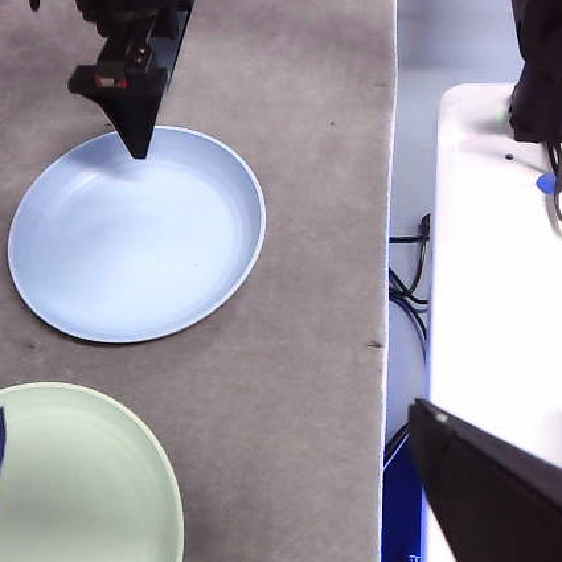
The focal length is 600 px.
Depth aside, aligning with the green plate located at (65, 511) needs a move of 9.1 cm to the left and 18.7 cm down.
Looking down the gripper's axis, the fingertips are behind the green plate located at (65, 511) by 19.6 cm.
